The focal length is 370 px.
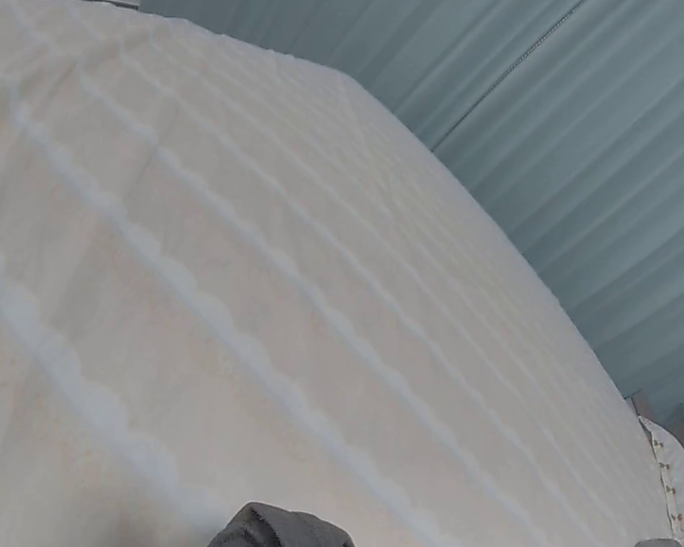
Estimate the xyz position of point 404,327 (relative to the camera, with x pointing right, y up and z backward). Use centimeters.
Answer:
(5.2, -4.3, -30.2)

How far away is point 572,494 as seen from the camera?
335 millimetres

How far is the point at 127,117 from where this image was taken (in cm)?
25.1

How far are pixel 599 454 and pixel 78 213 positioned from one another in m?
0.726

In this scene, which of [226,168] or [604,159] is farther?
[604,159]

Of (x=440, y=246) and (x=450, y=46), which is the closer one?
(x=440, y=246)

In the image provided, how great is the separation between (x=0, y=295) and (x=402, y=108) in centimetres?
141.5

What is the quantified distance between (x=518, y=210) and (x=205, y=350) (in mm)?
1356

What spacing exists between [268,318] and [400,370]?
4.24 inches

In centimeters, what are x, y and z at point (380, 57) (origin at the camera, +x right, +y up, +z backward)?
(14.6, 79.1, -131.1)

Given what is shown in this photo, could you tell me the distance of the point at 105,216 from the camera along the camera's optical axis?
0.178 meters

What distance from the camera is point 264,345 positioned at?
0.191m

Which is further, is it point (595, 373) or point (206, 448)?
point (595, 373)

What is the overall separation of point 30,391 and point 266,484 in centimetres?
10.2

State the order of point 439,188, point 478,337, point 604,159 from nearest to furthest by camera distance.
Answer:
point 478,337 < point 439,188 < point 604,159

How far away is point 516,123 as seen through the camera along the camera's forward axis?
121.4cm

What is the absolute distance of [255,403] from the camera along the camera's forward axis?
0.163 metres

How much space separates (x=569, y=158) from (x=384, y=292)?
121.0 cm

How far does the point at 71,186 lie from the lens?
0.175 meters

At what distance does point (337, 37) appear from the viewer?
1.339 m

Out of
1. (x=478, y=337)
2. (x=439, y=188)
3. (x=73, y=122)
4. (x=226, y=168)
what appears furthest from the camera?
(x=439, y=188)

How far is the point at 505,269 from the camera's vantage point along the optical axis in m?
0.745

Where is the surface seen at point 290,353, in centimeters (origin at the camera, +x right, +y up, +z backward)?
(-2.8, -4.3, -20.0)
